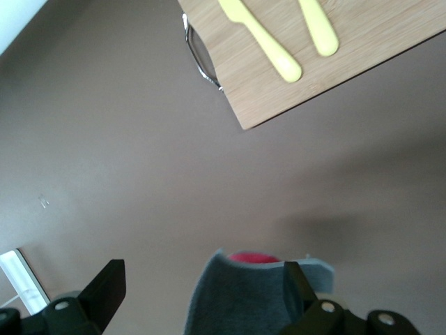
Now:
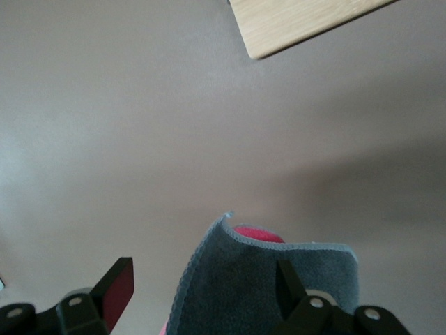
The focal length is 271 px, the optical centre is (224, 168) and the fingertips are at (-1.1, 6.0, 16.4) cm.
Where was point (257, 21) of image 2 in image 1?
[245, 104]
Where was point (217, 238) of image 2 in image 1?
[215, 266]
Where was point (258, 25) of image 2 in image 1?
[246, 106]
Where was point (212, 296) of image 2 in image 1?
[215, 306]
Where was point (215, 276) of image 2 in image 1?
[217, 292]
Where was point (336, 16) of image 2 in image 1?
[301, 97]
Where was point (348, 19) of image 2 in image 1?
[310, 98]
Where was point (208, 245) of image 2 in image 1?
[209, 272]
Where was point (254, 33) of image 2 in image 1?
[243, 112]
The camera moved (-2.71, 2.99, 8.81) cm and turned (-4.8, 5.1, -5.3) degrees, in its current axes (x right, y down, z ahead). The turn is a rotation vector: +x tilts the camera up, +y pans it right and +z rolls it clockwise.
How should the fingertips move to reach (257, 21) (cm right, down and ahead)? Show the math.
In image 1: (245, 104)
Lens distortion: small
Without the rotation = (245, 104) rotated by (4.8, -5.1, 5.3) degrees = (228, 81)
Shift in y = 81 - 21 = 60 px
Pixels from centre = 81 - 168 = -87 px
Depth = (focal length * move down - pixels from centre * move ahead) / shift = (271 * 2.99 - (-87) * 8.81) / 60 = (810.29 - (-766.47)) / 60 = 1576.76 / 60 = 26.3 cm
Right of the camera = (x - centre x) * depth / focal length = (257 - 224) * 26.3 / 271 = 3.2 cm
Down from the camera = (y - centre y) * depth / focal length = (21 - 168) * 26.3 / 271 = -14.3 cm
Offset = (right, down, depth) - fingertips = (3.2, -14.3, 26.3) - (-1.1, 6.0, 16.4) = (4.3, -20.3, 9.9) cm
Between the fingers? no
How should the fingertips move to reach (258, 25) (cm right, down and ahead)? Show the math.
In image 1: (246, 106)
Lens distortion: small
Without the rotation = (246, 106) rotated by (4.8, -5.1, 5.3) degrees = (229, 83)
Shift in y = 83 - 25 = 58 px
Pixels from centre = 83 - 168 = -85 px
Depth = (focal length * move down - pixels from centre * move ahead) / shift = (271 * 2.99 - (-85) * 8.81) / 58 = (810.29 - (-748.85)) / 58 = 1559.14 / 58 = 26.9 cm
Right of the camera: about 3.4 cm
Down from the camera: about -14.4 cm
Offset = (right, down, depth) - fingertips = (3.4, -14.4, 26.9) - (-1.1, 6.0, 16.4) = (4.5, -20.4, 10.5) cm
Between the fingers? no
